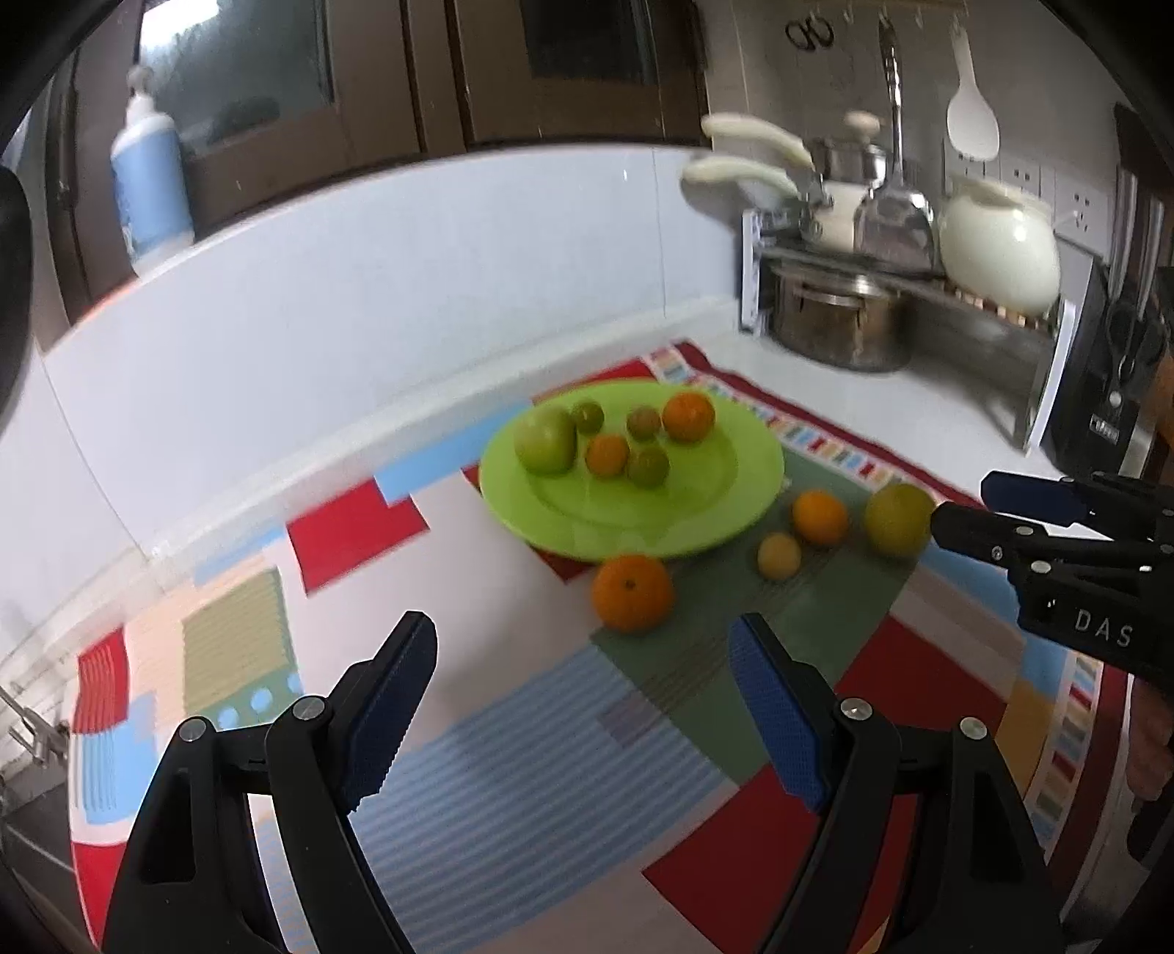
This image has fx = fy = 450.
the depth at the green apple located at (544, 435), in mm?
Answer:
The depth is 310 mm.
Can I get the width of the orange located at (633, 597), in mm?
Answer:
About 41 mm, judging by the image.
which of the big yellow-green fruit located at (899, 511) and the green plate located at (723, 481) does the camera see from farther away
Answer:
The green plate is farther.
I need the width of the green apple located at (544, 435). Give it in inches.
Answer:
Roughly 1.8 in.
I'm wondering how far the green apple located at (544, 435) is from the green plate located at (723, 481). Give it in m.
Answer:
Roughly 0.129 m.
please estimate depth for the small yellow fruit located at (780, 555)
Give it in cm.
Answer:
I'd say 23.0 cm.
